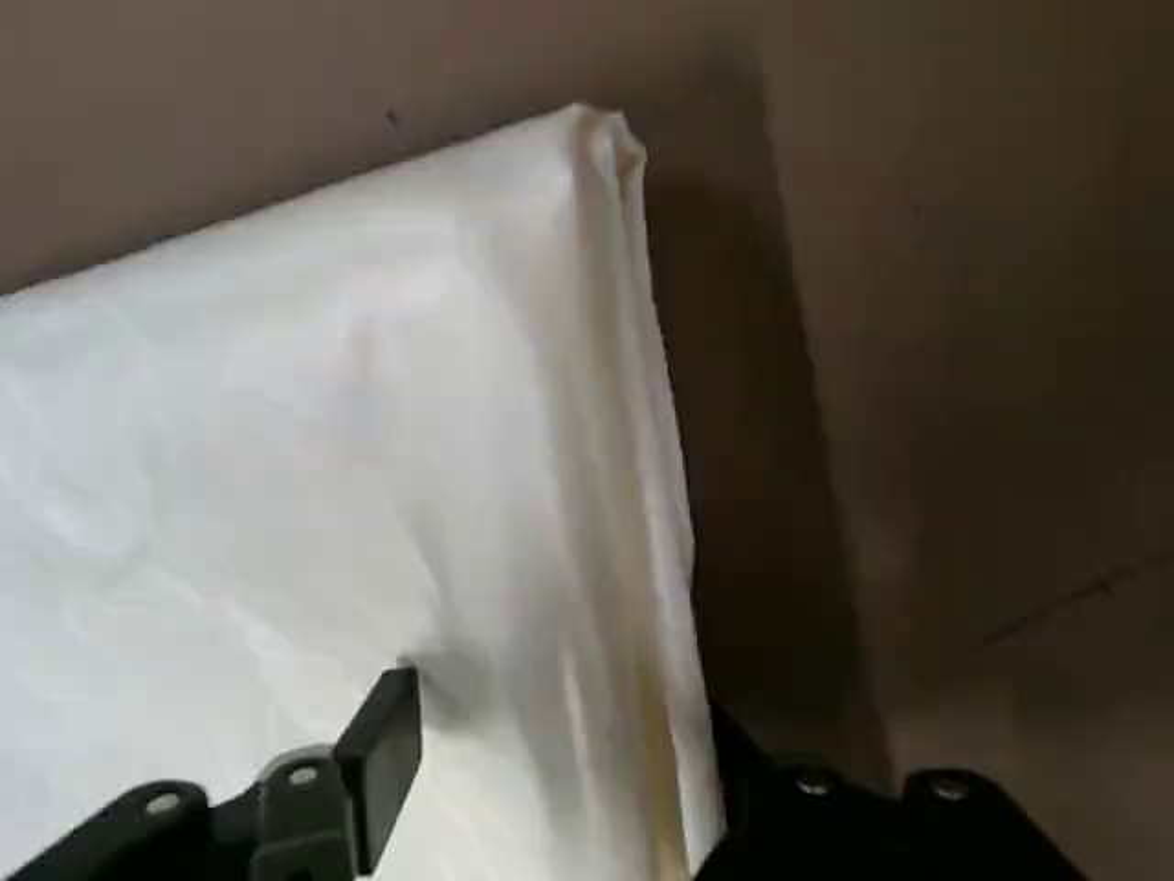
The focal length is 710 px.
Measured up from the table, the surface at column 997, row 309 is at 0.0 inches.
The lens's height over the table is 4.8 inches.
